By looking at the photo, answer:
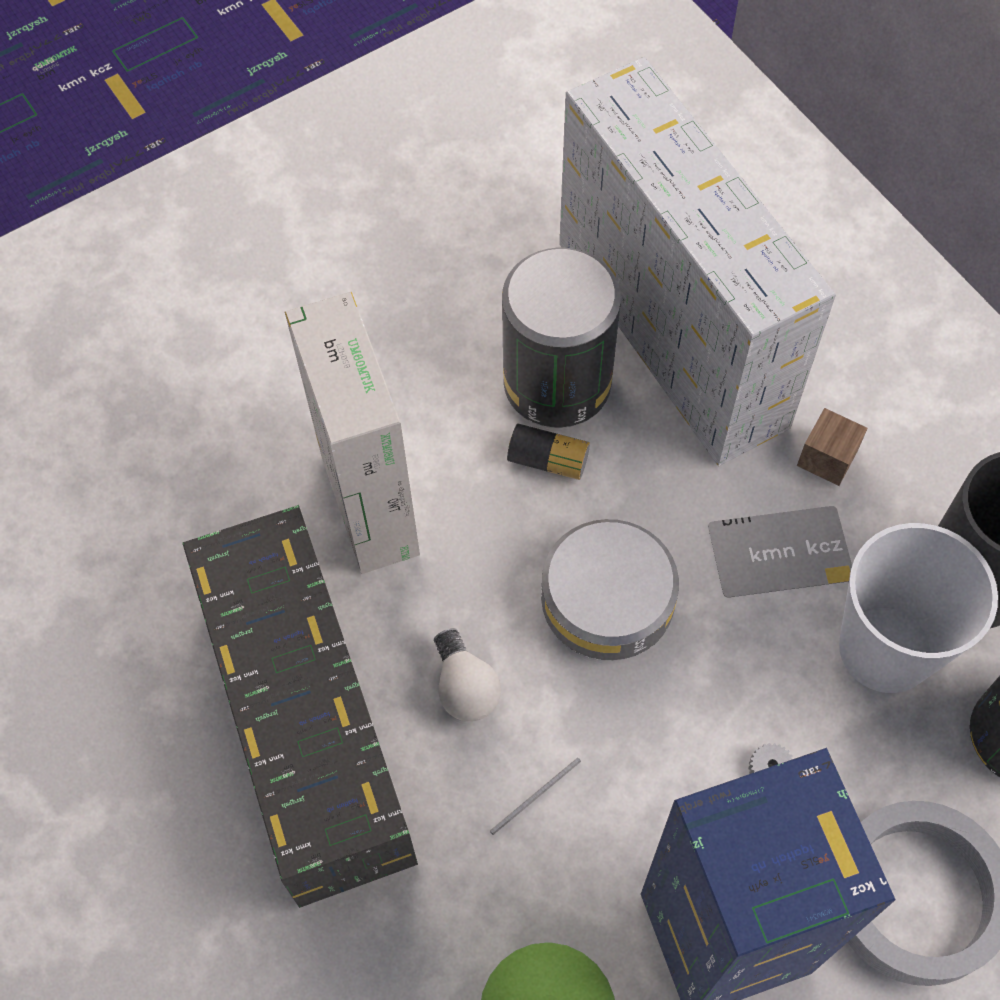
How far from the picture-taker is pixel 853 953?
33.09 inches

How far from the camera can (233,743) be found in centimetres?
90.0

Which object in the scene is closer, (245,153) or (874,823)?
(874,823)

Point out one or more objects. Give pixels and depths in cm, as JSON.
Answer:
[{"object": "cube", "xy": [831, 446], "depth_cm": 95.2}]

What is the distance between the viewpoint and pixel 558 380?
93.6 centimetres

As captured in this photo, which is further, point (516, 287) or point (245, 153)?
point (245, 153)

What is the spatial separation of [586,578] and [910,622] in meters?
0.208

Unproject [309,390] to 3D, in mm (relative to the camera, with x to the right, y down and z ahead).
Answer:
(-108, -62, 836)

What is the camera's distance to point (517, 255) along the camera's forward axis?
1059 millimetres

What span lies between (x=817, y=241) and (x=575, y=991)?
1.851 ft

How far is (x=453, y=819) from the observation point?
34.55 inches

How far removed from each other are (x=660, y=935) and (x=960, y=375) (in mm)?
440

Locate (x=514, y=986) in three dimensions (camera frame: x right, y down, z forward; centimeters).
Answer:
(0.8, 25.6, 77.4)

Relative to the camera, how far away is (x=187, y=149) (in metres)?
1.106

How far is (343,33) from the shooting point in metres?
2.315

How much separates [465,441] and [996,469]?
340mm

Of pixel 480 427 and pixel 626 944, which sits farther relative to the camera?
pixel 480 427

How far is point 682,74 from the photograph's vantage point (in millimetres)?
1133
